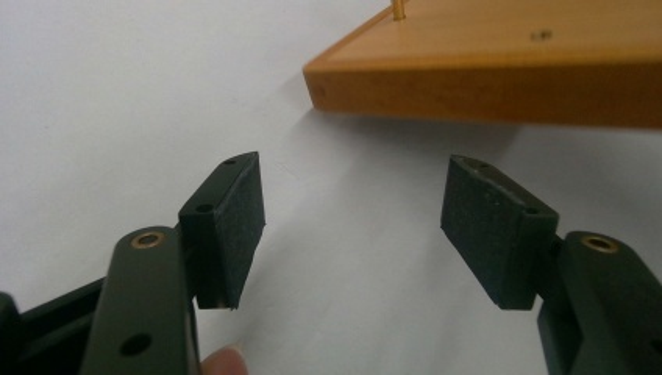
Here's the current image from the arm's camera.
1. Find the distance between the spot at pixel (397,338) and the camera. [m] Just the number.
0.117
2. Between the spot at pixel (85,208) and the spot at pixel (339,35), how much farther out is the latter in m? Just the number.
0.071
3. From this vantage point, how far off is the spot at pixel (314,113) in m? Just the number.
0.164
